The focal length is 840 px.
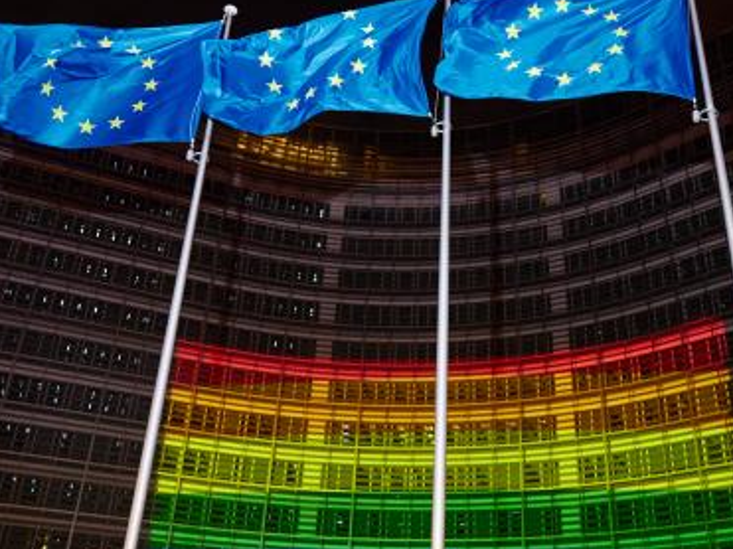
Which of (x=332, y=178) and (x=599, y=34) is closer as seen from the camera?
(x=599, y=34)

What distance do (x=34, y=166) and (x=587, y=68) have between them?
38.7 metres

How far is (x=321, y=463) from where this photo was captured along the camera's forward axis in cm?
4865

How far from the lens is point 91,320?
49.9 m

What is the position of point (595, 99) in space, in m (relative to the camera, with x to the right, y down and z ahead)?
(15.06, -11.49, 54.42)

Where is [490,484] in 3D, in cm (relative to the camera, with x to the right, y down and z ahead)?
(700, 1183, 4659)

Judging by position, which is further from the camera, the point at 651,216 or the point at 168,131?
the point at 651,216

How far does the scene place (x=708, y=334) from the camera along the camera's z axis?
4328 centimetres

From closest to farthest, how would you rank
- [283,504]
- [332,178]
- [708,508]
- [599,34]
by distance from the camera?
[599,34] < [708,508] < [283,504] < [332,178]

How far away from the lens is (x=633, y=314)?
1851 inches

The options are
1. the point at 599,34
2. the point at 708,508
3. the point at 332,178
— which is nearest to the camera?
the point at 599,34

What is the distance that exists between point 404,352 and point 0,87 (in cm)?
2929

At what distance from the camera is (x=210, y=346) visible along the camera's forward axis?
5125 cm

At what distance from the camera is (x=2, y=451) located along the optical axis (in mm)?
45618

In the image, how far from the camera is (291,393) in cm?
5049

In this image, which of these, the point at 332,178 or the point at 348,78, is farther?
the point at 332,178

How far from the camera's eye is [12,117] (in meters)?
28.7

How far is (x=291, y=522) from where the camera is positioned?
46.7 m

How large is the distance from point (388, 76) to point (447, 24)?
8.13 feet

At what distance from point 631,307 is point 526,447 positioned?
1000 cm

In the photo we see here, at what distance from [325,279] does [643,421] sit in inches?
862

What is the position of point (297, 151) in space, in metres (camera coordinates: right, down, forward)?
(-4.75, -8.55, 58.63)

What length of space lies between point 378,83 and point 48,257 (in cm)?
3086
